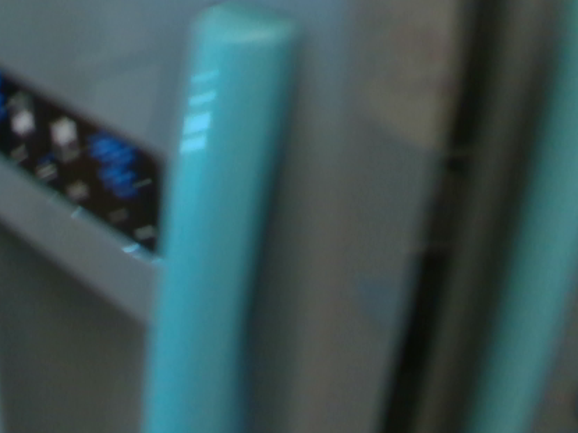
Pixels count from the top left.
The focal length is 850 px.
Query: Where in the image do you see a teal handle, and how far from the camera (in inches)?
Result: (209, 294), 7.1 in
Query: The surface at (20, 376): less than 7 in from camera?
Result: nope
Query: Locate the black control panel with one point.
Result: (56, 144)
